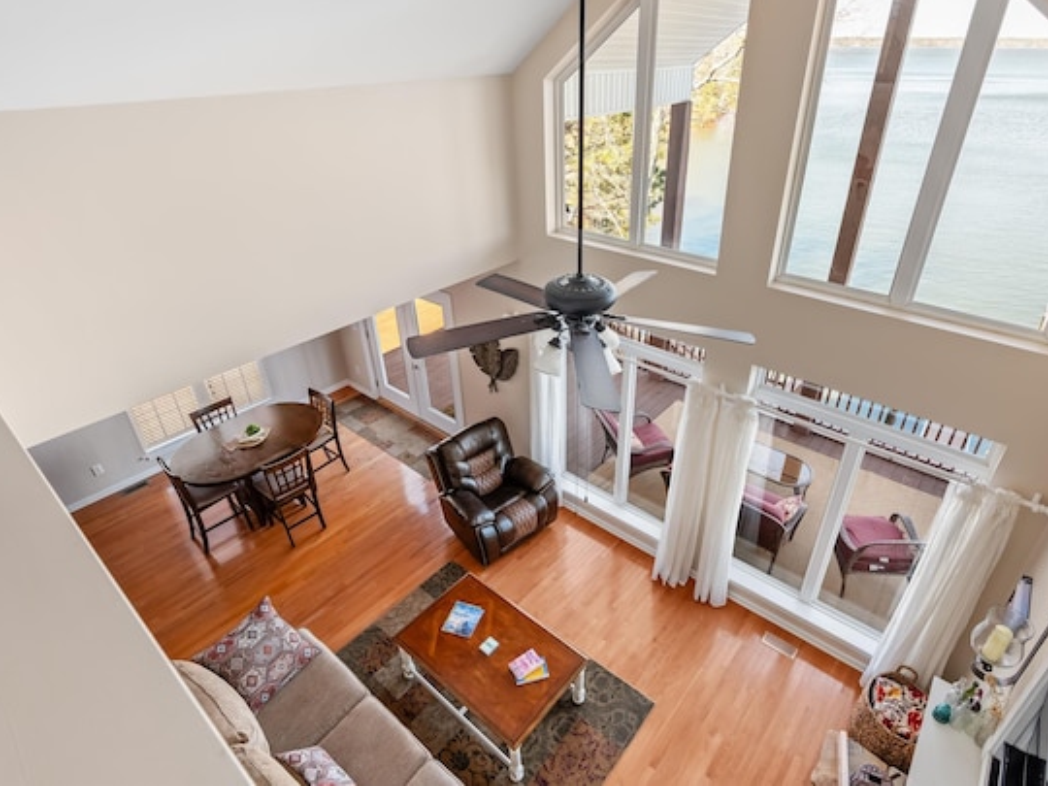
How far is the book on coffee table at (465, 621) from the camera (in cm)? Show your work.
Edge pixels: (471, 603), (454, 635)
True size ≈ 27.1 cm
Apparent size = √((471 - 454)² + (635 - 603)²) = 36 px
Focal length ≈ 580 px
Depth = focal length · true size / apparent size = 580 · 27.1 / 36 = 436.6 cm
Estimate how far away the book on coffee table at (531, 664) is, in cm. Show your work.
Edge pixels: (511, 674), (545, 659)
True size ≈ 25.4 cm
Apparent size = √((545 - 511)² + (674 - 659)²) = 37 px
Depth = focal length · true size / apparent size = 580 · 25.4 / 37 = 398.2 cm
